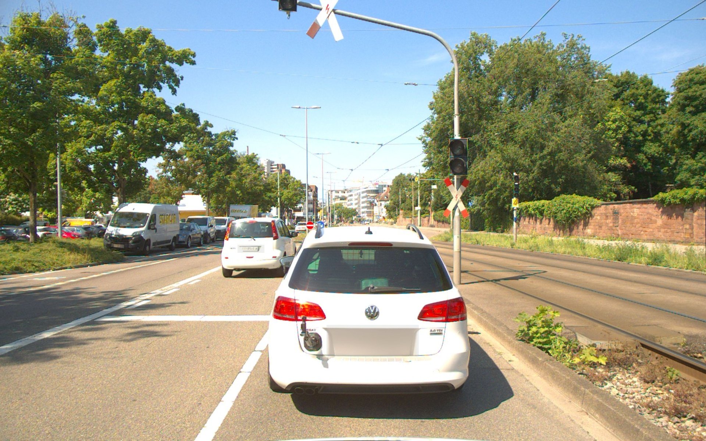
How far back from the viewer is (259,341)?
24.3 ft

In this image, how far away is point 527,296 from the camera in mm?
10522

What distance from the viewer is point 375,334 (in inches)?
170

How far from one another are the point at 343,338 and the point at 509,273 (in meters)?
11.5

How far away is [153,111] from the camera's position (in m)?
33.4

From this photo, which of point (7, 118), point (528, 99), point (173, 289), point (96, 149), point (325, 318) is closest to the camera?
point (325, 318)

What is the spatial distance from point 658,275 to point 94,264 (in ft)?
64.0

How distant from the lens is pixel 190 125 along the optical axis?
105ft

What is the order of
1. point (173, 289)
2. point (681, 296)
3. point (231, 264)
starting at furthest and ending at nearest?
point (231, 264) > point (173, 289) > point (681, 296)

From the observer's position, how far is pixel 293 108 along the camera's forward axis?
47.9m

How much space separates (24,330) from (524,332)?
6.69 metres

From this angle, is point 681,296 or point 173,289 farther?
point 173,289

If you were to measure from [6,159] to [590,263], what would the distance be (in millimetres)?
21320

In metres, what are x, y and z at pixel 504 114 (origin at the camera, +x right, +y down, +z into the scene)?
(12.87, -8.63, 52.41)

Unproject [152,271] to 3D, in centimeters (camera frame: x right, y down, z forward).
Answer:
(-626, 158, 1800)

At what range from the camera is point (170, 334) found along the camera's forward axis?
7942mm

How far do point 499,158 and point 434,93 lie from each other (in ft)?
44.6

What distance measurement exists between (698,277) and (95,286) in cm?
1403

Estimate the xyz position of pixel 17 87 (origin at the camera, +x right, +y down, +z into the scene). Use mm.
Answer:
(-13136, -4748, 22867)

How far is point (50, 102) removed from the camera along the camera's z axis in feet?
74.4

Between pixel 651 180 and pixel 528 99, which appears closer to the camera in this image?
pixel 528 99

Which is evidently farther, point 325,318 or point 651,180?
point 651,180

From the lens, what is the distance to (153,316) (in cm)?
941
